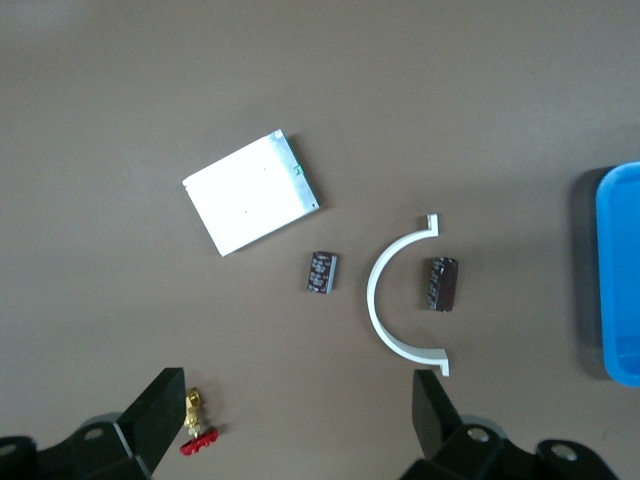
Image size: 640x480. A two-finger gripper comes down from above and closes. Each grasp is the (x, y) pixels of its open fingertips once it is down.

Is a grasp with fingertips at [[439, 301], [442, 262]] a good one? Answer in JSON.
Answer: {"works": false, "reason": "too_narrow"}

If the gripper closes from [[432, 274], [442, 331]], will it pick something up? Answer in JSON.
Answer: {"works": false, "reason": "finger_hits_object"}

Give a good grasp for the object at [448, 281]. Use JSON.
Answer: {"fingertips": [[420, 280], [460, 283]]}

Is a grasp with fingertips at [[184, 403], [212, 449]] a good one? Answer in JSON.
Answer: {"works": true}

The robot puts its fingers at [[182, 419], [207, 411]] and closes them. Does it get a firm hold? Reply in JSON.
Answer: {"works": true}

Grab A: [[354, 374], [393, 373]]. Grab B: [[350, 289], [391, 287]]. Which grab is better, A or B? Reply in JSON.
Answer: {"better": "B", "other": "misses"}

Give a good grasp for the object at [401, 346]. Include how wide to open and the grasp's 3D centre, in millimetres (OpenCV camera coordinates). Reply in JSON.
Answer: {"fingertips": [[358, 302], [381, 300]], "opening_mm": 29, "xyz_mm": [59, 72, 486]}

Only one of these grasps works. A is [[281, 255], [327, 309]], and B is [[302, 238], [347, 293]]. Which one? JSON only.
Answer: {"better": "B", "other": "slips"}

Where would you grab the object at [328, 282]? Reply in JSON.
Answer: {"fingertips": [[303, 266], [342, 273]]}

